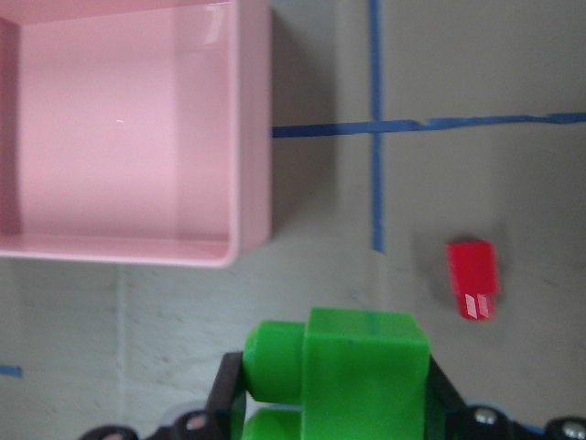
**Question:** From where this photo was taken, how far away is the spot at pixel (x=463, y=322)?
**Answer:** About 34.4 centimetres.

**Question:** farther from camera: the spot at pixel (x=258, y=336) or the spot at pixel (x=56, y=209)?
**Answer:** The spot at pixel (x=56, y=209).

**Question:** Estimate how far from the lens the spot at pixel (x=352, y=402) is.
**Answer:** About 13.7 centimetres.

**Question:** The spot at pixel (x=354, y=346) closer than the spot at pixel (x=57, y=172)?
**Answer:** Yes.

